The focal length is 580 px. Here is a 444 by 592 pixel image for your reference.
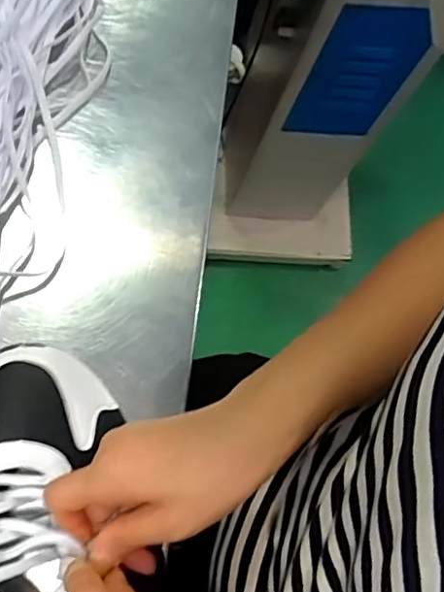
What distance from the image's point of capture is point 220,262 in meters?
1.292

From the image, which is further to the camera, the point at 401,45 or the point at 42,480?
the point at 401,45

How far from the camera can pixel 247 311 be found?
127.2 centimetres

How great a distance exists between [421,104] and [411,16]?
65.0 centimetres

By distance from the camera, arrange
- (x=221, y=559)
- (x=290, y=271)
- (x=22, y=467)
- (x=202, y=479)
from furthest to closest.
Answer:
(x=290, y=271) → (x=221, y=559) → (x=22, y=467) → (x=202, y=479)

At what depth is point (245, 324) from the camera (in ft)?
4.129

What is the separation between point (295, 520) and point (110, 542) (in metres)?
0.123

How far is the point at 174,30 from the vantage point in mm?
492

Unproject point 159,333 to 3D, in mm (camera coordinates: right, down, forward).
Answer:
(-45, 28, 403)

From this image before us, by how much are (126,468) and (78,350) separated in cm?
13.6

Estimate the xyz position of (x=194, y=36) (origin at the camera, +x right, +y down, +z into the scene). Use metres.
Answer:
(-0.028, -0.200, 0.494)

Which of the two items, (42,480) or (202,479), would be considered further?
(42,480)

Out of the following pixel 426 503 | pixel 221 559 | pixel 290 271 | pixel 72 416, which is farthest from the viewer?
pixel 290 271

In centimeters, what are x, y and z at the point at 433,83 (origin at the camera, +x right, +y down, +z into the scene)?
(42.4, -43.4, 143.1)

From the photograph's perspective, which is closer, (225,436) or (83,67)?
(225,436)

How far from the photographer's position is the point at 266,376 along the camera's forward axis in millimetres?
325

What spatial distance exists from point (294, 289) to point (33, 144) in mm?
949

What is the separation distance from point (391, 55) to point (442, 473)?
785mm

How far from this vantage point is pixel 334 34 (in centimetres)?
85.6

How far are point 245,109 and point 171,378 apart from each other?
0.967 metres

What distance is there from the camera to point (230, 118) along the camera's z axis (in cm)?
128.8

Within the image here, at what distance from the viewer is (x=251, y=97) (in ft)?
4.079

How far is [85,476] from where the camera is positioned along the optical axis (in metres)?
0.278
